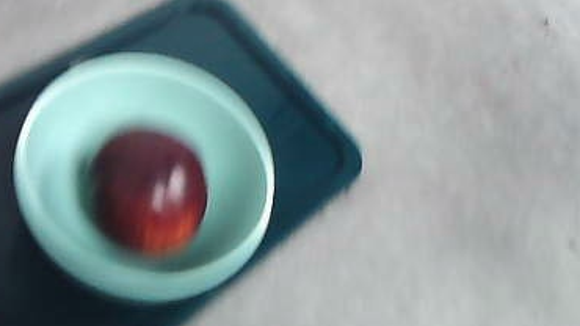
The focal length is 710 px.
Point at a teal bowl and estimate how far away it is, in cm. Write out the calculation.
Location: (112, 94)
Opposite edges: (14, 177), (273, 177)
Apparent size = 273 - 14 = 259 px
Physical size ~ 12.5 cm
Distance from the camera = focal length * physical size / apparent size = 710 * 12.5 / 259 = 34.3 cm
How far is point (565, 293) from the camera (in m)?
0.47
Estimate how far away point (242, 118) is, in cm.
37.6
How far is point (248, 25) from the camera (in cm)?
46.8
